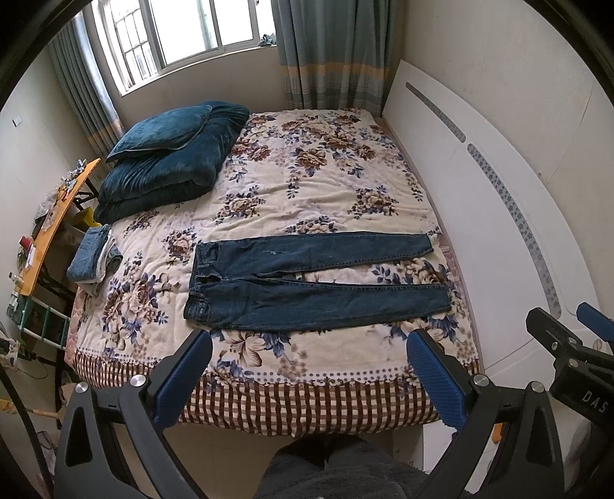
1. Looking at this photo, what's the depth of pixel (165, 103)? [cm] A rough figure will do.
around 133 cm
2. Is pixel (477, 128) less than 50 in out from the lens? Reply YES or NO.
YES
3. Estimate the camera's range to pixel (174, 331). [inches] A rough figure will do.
around 27 in
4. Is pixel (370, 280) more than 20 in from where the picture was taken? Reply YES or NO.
YES
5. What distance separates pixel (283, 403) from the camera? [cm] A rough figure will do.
around 56 cm
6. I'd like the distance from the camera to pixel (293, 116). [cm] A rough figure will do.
around 131 cm
